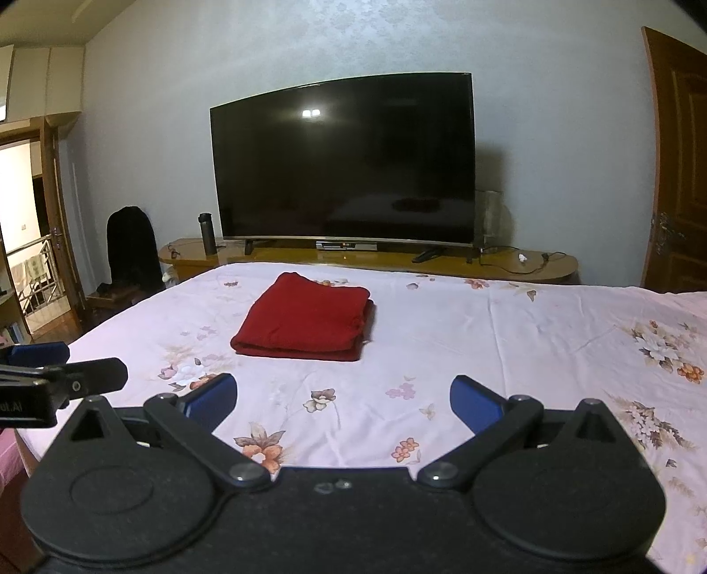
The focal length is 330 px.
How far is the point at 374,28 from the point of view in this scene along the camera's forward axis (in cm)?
114.7

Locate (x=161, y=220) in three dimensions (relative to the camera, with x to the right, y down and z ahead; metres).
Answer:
(-1.268, -0.547, 1.974)

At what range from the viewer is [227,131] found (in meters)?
1.312

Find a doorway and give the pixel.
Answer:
(22, 247)

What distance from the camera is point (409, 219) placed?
1.244 meters

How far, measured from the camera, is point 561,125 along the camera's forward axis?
1.075 meters

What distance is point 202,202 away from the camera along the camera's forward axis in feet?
5.950

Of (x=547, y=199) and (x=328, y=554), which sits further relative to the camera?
(x=547, y=199)

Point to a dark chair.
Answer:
(131, 252)

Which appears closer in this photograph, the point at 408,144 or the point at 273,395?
the point at 273,395

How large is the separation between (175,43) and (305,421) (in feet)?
7.583

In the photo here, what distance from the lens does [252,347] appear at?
520 millimetres

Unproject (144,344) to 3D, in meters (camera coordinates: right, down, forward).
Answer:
(-0.386, 0.086, 0.546)

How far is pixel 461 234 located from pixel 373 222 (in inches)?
13.96

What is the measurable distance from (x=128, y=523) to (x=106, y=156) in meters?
2.912

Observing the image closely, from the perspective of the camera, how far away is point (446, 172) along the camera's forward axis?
112.0 cm

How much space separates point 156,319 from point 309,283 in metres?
0.355

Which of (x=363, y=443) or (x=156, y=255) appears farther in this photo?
(x=156, y=255)

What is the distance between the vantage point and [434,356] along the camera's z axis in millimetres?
499
